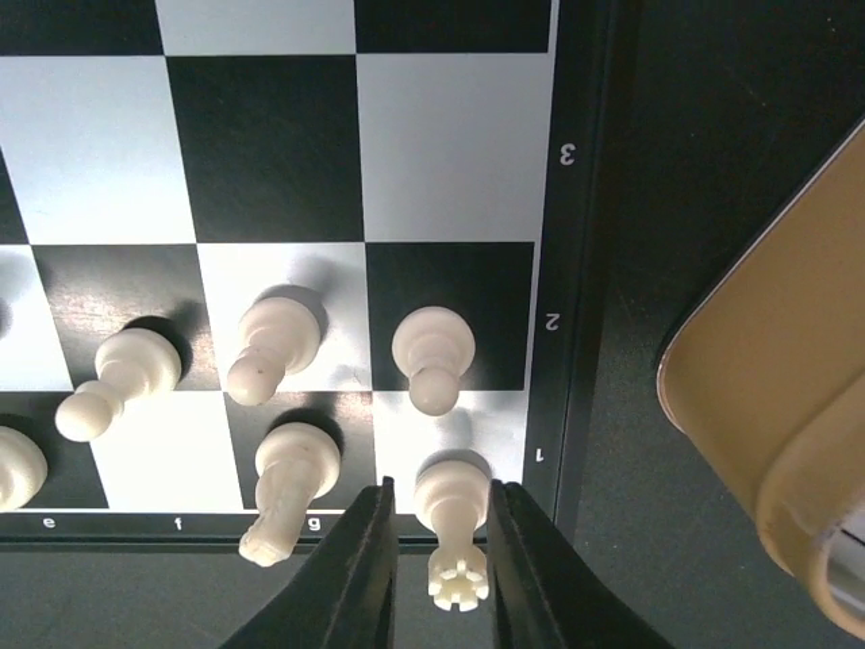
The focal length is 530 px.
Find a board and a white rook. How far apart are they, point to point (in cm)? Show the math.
Board: at (446, 135), depth ≈ 9.1 cm
White rook: at (456, 541), depth ≈ 10.2 cm
Gap across the image ≈ 7.4 cm
Depth gap = 10.2 − 9.1 = 1.1 cm
Straight-line distance = √(gap across the image² + depth gap²) = √(7.4² + 1.1²) = 7.5 cm
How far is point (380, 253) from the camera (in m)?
0.099
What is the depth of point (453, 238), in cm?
9.8
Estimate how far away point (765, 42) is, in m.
0.099
